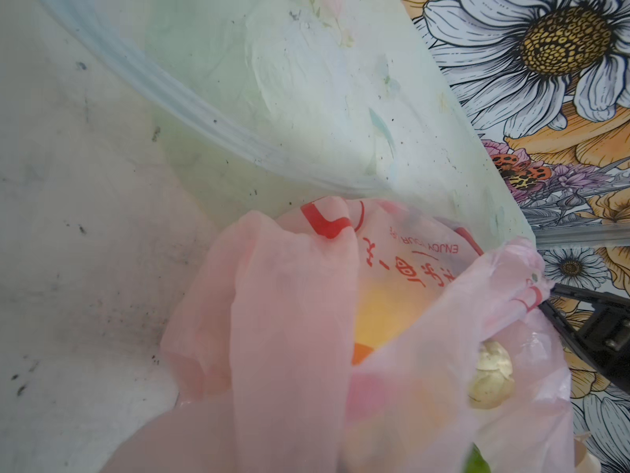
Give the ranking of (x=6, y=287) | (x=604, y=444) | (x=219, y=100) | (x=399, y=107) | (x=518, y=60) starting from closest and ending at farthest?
(x=6, y=287)
(x=219, y=100)
(x=399, y=107)
(x=518, y=60)
(x=604, y=444)

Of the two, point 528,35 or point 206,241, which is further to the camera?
point 528,35

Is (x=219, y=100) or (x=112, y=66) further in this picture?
(x=219, y=100)

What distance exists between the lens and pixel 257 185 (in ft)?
0.54

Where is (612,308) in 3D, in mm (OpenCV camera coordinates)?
(267, 60, 258)

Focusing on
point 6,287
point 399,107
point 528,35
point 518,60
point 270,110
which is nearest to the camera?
point 6,287

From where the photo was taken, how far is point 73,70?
4.13 inches

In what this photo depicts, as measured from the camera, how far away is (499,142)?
1.704 ft

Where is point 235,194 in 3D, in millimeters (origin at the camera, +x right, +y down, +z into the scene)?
(-47, -23, 152)

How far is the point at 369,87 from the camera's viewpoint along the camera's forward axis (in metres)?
0.26

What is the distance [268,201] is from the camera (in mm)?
168

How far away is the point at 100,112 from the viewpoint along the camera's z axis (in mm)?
110

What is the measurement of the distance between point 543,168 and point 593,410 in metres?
0.51

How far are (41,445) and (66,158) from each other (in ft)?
0.33

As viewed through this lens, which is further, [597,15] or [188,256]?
[597,15]

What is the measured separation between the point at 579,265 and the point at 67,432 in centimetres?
99.1

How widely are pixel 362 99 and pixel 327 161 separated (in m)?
0.09

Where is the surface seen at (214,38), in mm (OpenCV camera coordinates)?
(-60, -111, 152)

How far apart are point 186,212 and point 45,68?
0.07 metres

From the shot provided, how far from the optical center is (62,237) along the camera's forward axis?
9.9 cm

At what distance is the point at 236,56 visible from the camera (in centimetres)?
16.1

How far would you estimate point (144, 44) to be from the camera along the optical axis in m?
0.12

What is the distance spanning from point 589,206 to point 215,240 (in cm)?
84.4
